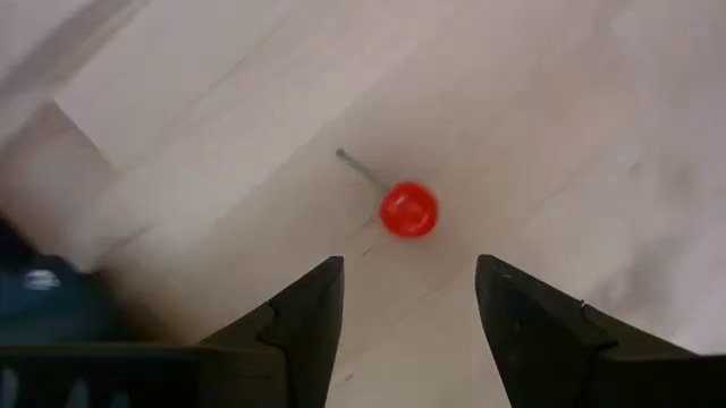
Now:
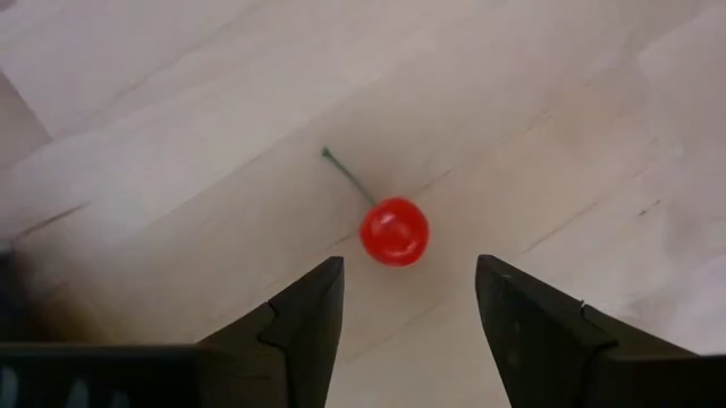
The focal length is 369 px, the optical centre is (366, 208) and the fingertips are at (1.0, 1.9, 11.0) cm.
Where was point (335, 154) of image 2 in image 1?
[349, 152]
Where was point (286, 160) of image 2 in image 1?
[309, 163]
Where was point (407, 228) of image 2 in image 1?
[418, 206]
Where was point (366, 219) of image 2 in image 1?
[383, 202]
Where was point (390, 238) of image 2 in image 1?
[405, 217]
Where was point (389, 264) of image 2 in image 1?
[406, 239]
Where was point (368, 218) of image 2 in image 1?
[385, 201]
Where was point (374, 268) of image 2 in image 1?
[394, 243]
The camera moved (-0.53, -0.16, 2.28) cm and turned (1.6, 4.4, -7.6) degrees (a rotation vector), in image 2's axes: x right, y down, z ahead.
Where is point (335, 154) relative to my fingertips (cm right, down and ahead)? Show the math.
Same point in image 1: (349, 152)
Lens distortion: small
Without the rotation = (349, 152) rotated by (-1.6, -4.4, 7.6) degrees = (328, 159)
Disparity in x = 328 − 335 = -7 px, too small to triangulate
Depth by eye ≈ 14.2 cm
Right of the camera = (x − centre x) × depth ÷ focal length = (335 − 366) × 14.2 ÷ 369 = -1.2 cm
Down from the camera = (y − centre y) × depth ÷ focal length = (154 − 208) × 14.2 ÷ 369 = -2.1 cm
From the fingertips = (right, down, depth) − fingertips = (-1.2, -2.1, 14.2) − (1.0, 1.9, 11.0) = (-2.2, -4.0, 3.2) cm
If I closed now, would that point be between the fingertips? no
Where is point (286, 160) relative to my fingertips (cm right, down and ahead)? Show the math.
Same point in image 1: (309, 163)
Lens distortion: small
Without the rotation = (309, 163) rotated by (-1.6, -4.4, 7.6) degrees = (286, 164)
Disparity in y = 164 − 160 = 4 px, too small to triangulate
Depth by eye ≈ 14.1 cm
Right of the camera = (x − centre x) × depth ÷ focal length = (286 − 366) × 14.1 ÷ 369 = -3.1 cm
Down from the camera = (y − centre y) × depth ÷ focal length = (160 − 208) × 14.1 ÷ 369 = -1.8 cm
From the fingertips = (right, down, depth) − fingertips = (-3.1, -1.8, 14.1) − (1.0, 1.9, 11.0) = (-4.1, -3.7, 3.1) cm
If I closed now, would that point be between the fingertips? no
